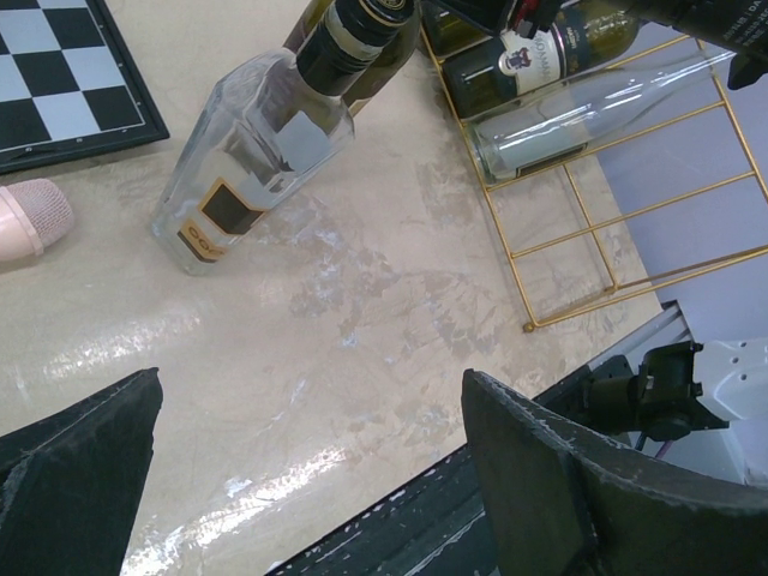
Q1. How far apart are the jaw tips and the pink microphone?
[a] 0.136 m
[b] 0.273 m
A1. b

